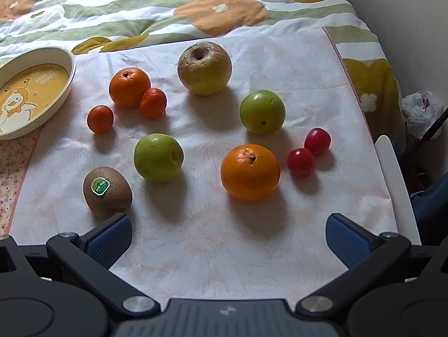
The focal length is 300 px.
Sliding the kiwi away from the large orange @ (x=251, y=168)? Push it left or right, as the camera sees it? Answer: left
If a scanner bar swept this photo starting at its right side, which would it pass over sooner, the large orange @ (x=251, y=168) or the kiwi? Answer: the large orange
